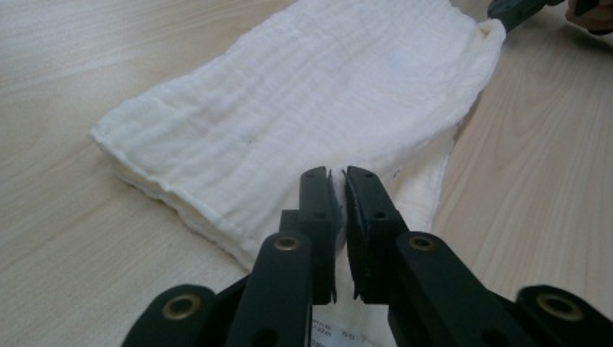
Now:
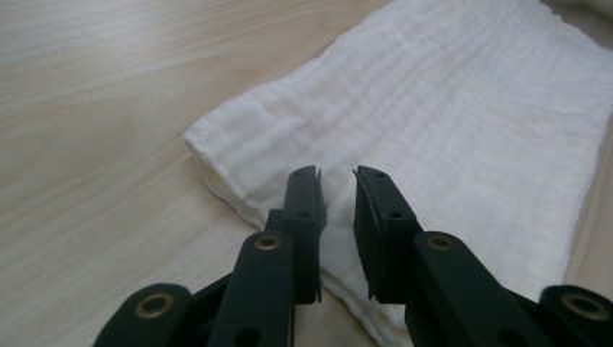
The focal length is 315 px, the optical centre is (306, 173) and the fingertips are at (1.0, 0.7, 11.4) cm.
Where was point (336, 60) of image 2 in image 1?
[230, 56]
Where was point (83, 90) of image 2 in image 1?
out of view
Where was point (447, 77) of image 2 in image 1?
[342, 65]
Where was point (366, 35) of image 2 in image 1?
[263, 33]
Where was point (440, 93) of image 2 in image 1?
[334, 79]
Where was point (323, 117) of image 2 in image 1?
[219, 104]
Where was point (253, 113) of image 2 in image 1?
[152, 106]
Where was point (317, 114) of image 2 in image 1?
[213, 102]
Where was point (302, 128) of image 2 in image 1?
[200, 114]
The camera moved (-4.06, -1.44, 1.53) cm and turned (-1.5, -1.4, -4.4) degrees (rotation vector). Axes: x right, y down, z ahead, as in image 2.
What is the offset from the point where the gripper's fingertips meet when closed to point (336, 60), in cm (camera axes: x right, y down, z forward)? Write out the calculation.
Match in image 1: (230, 56)
Lens distortion: small
Corrected for the turn = (230, 56) rotated by (1.5, 1.4, 4.4) degrees = (247, 42)
Disparity in x = 247 - 336 = -89 px
Pixels from centre = 247 - 306 = -59 px
Depth = (focal length × move right - pixels from centre × move ahead) / disparity = (315 × (-4.06) - (-59) × 1.53) / (-89) = (-1278.9 - (-90.27)) / (-89) = -1188.63 / (-89) = 13.4 cm
Right of the camera = (x - centre x) × depth / focal length = (336 - 306) × 13.4 / 315 = 1.3 cm
Down from the camera = (y - centre y) × depth / focal length = (60 - 173) × 13.4 / 315 = -4.8 cm
From the fingertips = (right, down, depth) - fingertips = (1.3, -4.8, 13.4) - (1.0, 0.7, 11.4) = (0.3, -5.5, 2.0) cm
Between the fingers? no
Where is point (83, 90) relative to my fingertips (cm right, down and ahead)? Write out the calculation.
Match in image 1: out of view, so can't triangulate
Depth by eye ≈ 12.2 cm
Right of the camera ≈ -8.8 cm
Down from the camera ≈ -3.3 cm
From the fingertips = (right, down, depth) - fingertips = (-8.8, -3.3, 12.2) - (1.0, 0.7, 11.4) = (-9.8, -4.0, 0.8) cm
Between the fingers? no
